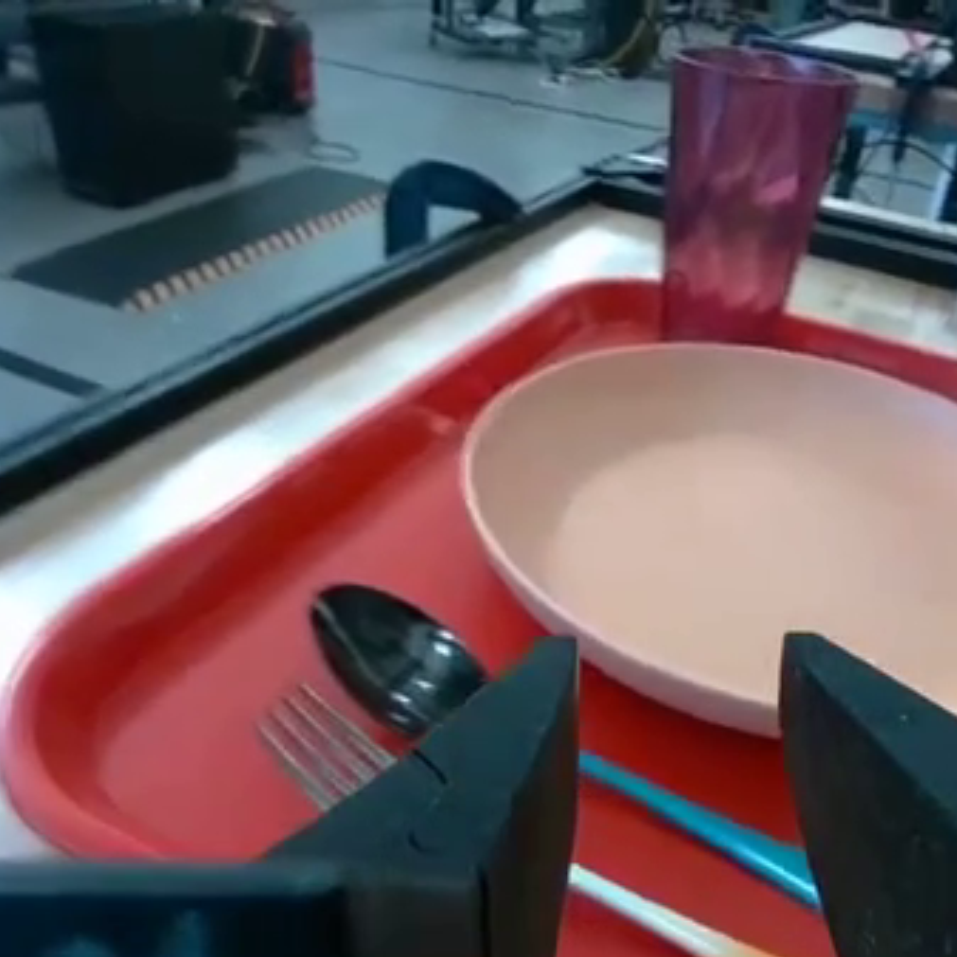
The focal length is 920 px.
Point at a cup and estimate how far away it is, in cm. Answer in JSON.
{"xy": [762, 103], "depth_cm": 40.5}
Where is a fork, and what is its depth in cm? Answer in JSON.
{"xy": [322, 742], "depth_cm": 27.3}
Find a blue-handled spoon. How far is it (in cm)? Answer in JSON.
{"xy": [410, 671], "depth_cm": 27.4}
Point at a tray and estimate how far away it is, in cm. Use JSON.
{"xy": [137, 776], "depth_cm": 25.7}
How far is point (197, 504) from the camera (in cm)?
36.7
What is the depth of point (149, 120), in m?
3.02
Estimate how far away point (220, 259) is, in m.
2.73
